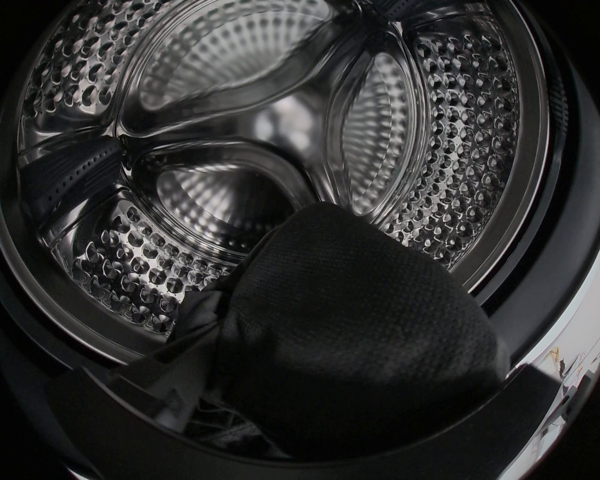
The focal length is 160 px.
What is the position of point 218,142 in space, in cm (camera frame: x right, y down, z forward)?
(-10.1, -12.1, 16.9)

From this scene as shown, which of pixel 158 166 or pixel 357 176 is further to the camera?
pixel 357 176

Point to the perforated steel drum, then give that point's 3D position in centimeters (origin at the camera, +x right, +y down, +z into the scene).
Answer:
[249, 93], at (-5.7, -16.5, 13.9)

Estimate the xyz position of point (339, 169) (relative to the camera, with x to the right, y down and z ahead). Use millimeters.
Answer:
(58, -103, 225)

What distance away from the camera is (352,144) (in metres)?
0.208

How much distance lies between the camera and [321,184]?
232 millimetres

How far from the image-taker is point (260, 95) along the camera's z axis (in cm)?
14.2

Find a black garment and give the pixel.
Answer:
(349,324)

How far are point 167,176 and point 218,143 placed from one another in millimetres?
93

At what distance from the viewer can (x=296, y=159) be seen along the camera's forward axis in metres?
0.201

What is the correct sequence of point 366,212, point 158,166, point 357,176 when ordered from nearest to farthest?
1. point 158,166
2. point 357,176
3. point 366,212

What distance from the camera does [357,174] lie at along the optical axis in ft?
0.808

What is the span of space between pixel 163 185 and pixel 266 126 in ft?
0.550

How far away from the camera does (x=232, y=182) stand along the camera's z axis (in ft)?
0.675

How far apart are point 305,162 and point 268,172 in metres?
0.052

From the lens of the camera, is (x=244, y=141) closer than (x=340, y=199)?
Yes

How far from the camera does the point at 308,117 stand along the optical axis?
168 mm

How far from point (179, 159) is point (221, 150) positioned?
64 millimetres

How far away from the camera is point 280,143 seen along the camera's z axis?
7.27 inches
